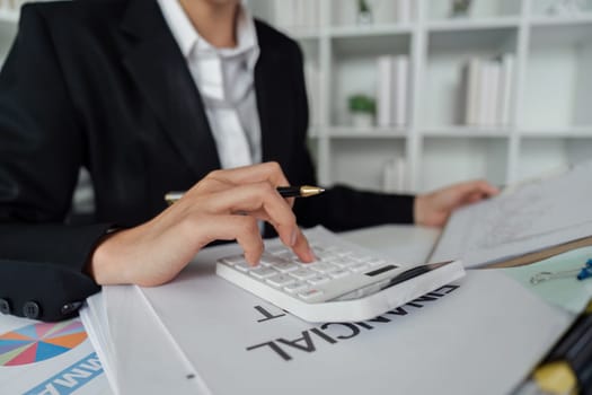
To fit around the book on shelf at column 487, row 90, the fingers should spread 0.17 m.
